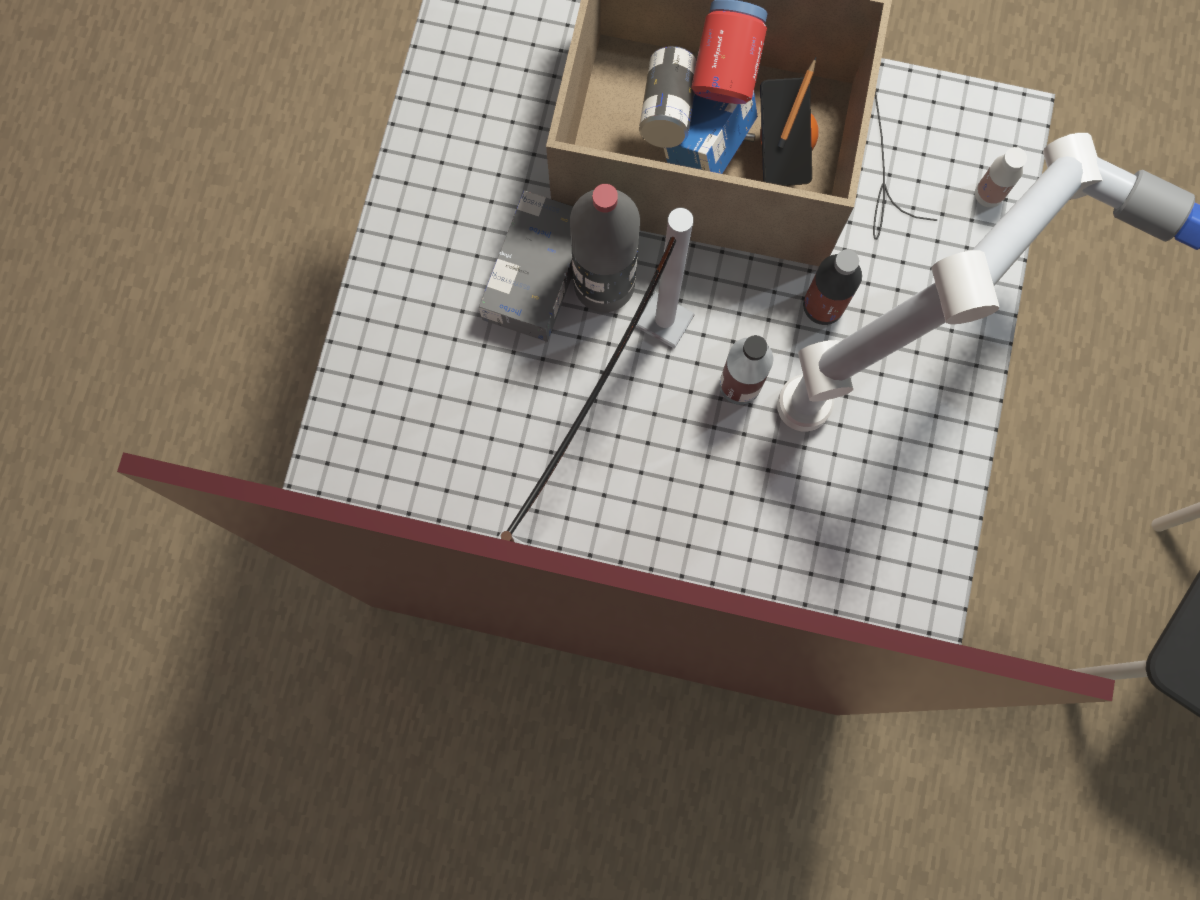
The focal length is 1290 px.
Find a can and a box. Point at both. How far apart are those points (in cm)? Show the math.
Can: at (668, 97), depth ≈ 169.1 cm
Box: at (531, 268), depth ≈ 179.3 cm
Gap in the image plane ≈ 27.9 cm
Depth gap = 179.3 - 169.1 = 10.2 cm
Distance = √(gap in the image plane² + depth gap²) = √(27.9² + 10.2²) = 29.7 cm
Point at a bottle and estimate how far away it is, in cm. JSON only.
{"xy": [746, 369], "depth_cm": 167.3}
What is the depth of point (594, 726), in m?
2.604
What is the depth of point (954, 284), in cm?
136.8
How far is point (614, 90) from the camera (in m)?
1.911
